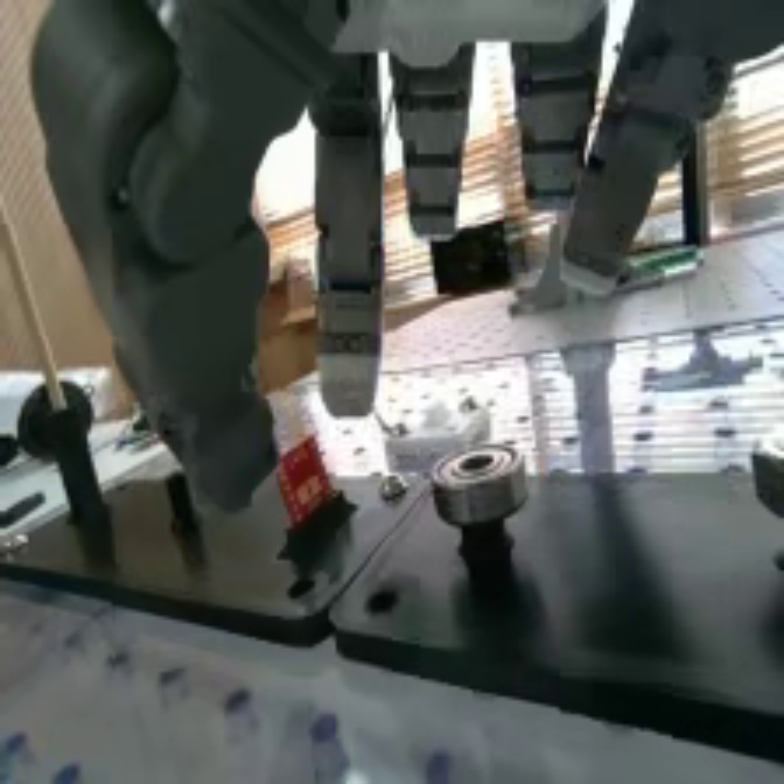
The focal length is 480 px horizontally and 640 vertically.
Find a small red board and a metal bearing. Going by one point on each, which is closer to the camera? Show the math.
Small red board: at (302, 477), depth ≈ 15.2 cm
Metal bearing: at (481, 484), depth ≈ 11.2 cm
Comparison: 11.2 < 15.2
Closer: metal bearing
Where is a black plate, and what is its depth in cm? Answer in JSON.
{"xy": [656, 603], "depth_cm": 9.2}
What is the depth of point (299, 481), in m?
0.151
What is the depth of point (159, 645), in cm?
13.5
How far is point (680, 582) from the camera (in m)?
0.095
